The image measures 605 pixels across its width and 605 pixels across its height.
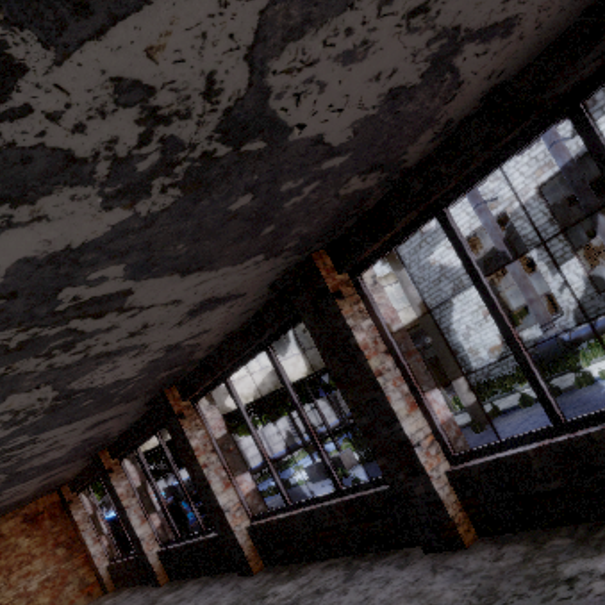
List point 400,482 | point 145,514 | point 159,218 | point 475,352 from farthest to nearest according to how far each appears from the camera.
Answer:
point 475,352 > point 145,514 > point 400,482 > point 159,218

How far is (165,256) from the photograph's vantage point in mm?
3939

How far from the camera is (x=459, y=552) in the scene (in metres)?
5.17

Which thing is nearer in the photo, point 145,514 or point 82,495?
point 145,514

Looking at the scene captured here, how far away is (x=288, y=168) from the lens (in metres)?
3.60

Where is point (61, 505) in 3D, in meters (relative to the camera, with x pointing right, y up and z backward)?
(-6.88, -5.87, -16.23)

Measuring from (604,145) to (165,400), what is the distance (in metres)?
7.32

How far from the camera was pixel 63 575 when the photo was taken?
15482mm

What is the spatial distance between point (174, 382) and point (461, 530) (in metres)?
5.17

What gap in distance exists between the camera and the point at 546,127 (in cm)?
404

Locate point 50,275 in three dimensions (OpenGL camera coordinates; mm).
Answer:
(-1445, 141, -3372)

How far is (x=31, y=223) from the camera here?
277 cm

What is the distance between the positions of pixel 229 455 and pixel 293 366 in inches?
607

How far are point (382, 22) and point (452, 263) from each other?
2619 cm

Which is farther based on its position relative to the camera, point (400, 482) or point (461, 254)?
point (400, 482)

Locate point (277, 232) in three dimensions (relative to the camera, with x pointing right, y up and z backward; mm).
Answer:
(-192, 541, -4636)

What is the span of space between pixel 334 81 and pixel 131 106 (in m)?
1.06

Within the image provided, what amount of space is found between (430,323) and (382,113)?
15887 mm

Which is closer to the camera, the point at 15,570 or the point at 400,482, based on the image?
the point at 400,482

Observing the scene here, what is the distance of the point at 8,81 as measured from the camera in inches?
76.0

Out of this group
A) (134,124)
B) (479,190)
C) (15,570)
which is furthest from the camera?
(479,190)

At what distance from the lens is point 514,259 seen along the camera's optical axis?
79.4ft

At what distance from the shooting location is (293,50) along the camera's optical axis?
99.2 inches
